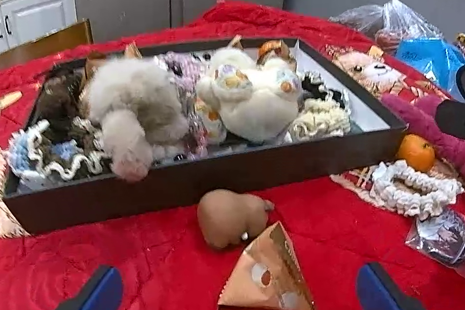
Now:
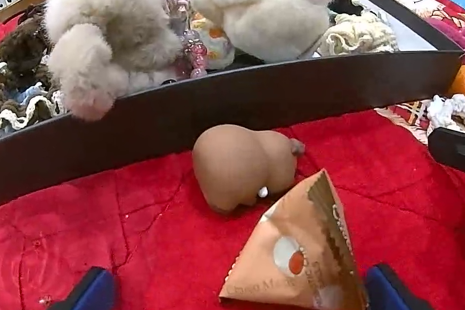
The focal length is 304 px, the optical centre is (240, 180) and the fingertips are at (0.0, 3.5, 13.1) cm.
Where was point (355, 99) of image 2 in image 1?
[314, 169]
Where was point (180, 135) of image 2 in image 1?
[186, 194]
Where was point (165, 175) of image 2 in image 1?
[175, 222]
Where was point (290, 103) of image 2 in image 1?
[265, 173]
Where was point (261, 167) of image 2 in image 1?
[244, 219]
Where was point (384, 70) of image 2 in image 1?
[337, 148]
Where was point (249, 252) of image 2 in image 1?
[236, 274]
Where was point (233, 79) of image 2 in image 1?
[226, 159]
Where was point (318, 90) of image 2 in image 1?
[285, 165]
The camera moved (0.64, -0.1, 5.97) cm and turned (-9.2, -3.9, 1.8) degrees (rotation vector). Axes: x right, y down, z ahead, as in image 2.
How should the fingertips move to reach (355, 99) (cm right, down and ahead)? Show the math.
In image 1: (314, 169)
Lens distortion: too large to triangulate
Depth ≈ 15.2 cm
Right of the camera ≈ 6.2 cm
Down from the camera ≈ -4.4 cm
From the fingertips = (right, down, depth) − fingertips = (6.2, -4.4, 15.2) − (0.0, 3.5, 13.1) = (6.2, -7.9, 2.1) cm
If I closed now, would that point be between the fingertips? no
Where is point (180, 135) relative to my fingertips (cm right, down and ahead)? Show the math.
In image 1: (186, 194)
Lens distortion: small
With the camera's turn undone = (186, 194) rotated by (9.2, 3.9, -1.8) degrees = (207, 146)
Shift in x = 207 − 180 = 27 px
Pixels from centre = 207 − 240 = -33 px
Depth = (focal length × move right − pixels from centre × move ahead) / shift = (304 × 0.64 − (-33) × 5.97) / 27 = (194.56 − (-197.01)) / 27 = 391.57 / 27 = 14.5 cm
Right of the camera = (x − centre x) × depth / focal length = (180 − 240) × 14.5 / 304 = -2.9 cm
Down from the camera = (y − centre y) × depth / focal length = (135 − 180) × 14.5 / 304 = -2.1 cm
From the fingertips = (right, down, depth) − fingertips = (-2.9, -2.1, 14.5) − (0.0, 3.5, 13.1) = (-2.9, -5.6, 1.4) cm
If I closed now, would that point be between the fingertips? no
